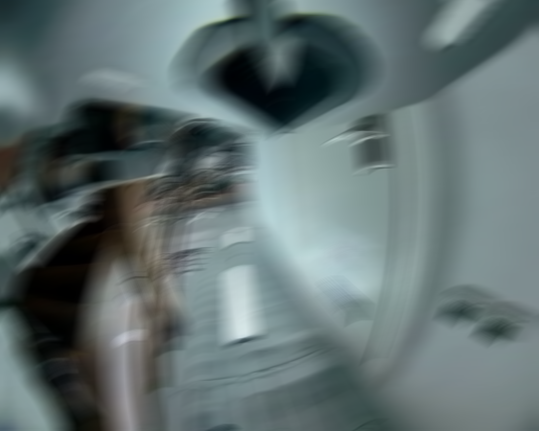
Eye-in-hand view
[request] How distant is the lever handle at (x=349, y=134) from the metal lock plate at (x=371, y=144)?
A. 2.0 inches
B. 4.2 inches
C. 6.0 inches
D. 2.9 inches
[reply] D
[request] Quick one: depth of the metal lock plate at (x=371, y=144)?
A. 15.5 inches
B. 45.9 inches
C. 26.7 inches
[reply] A
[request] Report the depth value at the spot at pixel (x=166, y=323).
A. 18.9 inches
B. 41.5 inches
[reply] B
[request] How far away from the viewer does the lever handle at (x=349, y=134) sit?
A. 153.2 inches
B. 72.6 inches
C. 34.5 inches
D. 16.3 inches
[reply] D
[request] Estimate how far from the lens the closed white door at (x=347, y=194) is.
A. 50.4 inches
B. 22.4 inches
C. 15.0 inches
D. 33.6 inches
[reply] B
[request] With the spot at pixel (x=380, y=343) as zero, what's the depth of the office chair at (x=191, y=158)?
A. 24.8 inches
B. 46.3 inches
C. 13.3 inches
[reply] B
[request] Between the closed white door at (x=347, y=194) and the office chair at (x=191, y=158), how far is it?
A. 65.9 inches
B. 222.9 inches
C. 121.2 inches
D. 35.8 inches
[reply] A
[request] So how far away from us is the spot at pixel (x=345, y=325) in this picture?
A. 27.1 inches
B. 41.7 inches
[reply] A
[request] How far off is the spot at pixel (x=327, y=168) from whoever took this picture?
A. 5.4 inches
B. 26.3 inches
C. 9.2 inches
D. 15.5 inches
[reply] B
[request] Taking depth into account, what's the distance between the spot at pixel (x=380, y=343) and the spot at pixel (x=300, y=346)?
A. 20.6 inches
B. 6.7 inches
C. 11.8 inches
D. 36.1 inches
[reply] D
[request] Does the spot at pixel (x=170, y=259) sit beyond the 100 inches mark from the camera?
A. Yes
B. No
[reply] B
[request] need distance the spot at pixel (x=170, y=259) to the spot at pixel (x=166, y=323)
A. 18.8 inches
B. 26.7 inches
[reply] B
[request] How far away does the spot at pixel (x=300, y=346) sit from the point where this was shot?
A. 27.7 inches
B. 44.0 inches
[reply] B
